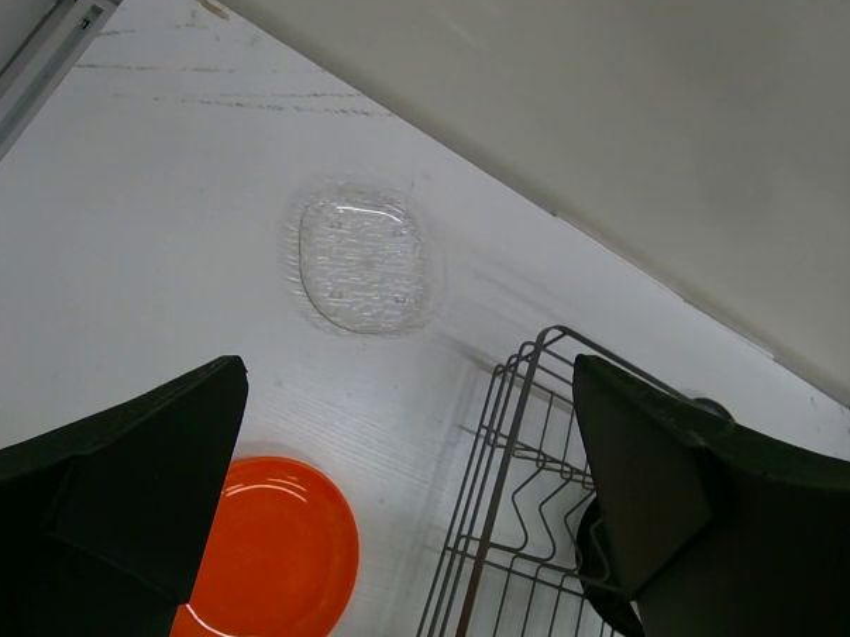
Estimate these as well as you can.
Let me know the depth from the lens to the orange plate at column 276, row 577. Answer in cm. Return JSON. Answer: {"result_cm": 41.2}
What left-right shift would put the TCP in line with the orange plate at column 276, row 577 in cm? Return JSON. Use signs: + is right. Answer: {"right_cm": -10.7}
